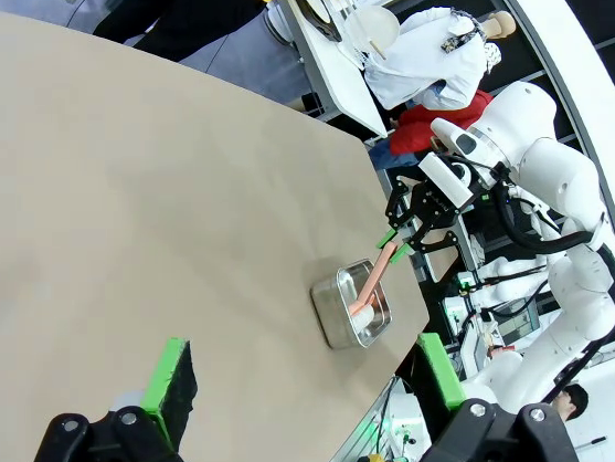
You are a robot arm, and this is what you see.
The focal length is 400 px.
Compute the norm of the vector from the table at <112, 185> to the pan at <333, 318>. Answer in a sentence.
The distance separating the table at <112, 185> and the pan at <333, 318> is roughly 14.3 inches.
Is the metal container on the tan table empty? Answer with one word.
No
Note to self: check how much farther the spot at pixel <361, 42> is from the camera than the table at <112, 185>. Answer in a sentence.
Taking the table at <112, 185> as the reference, the spot at pixel <361, 42> is farther away by 49.0 inches.
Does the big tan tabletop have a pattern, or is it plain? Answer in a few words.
Plain, with no pattern
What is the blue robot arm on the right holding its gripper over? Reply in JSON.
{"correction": "The robot arm is white, not blue", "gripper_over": "a metal container on the table"}
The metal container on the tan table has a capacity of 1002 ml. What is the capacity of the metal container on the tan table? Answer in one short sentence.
The metal container holds 1002 ml.
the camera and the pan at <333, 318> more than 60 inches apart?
nope
